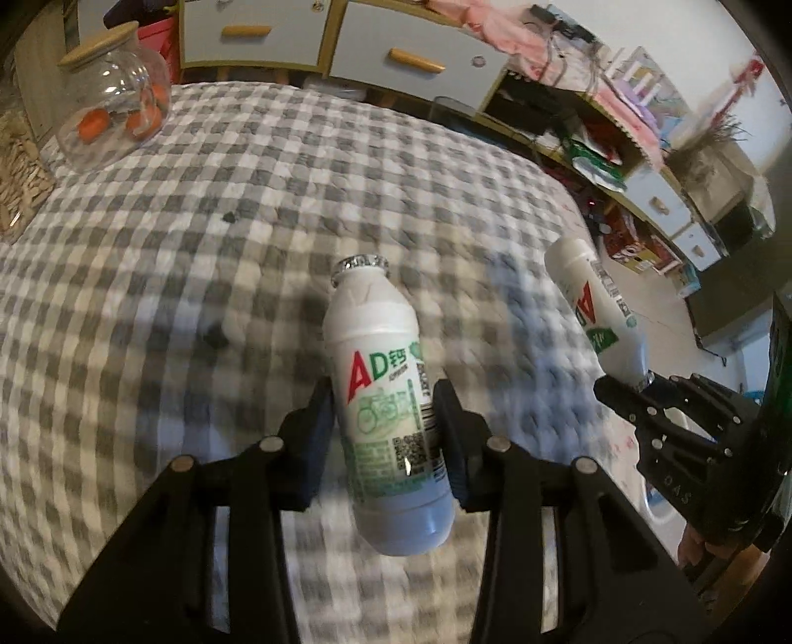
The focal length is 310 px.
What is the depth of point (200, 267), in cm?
16.4
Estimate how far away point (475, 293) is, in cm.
22.0
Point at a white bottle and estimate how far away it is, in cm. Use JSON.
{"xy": [384, 376], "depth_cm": 9.7}
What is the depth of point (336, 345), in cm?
10.6
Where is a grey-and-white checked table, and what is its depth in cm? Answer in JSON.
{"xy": [247, 208], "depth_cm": 19.1}
